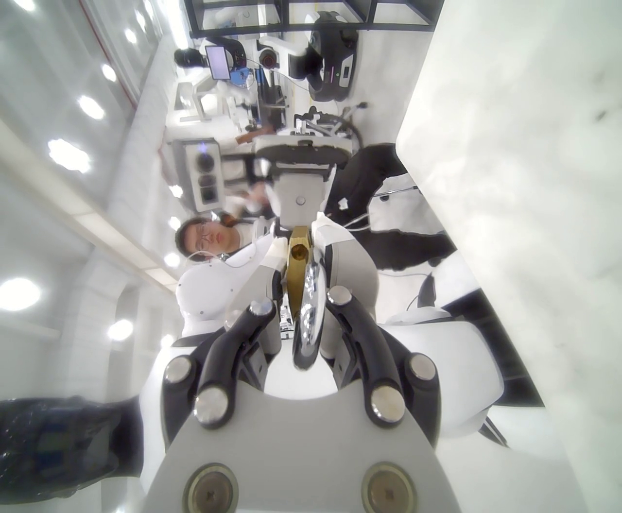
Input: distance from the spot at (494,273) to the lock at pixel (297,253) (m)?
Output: 0.346 m
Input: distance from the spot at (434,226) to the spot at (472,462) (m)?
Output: 0.995 m
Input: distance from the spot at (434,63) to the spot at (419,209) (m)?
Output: 1.059 m
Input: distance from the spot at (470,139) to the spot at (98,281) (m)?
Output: 5.492 m
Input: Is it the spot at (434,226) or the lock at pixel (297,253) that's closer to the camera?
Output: The lock at pixel (297,253)
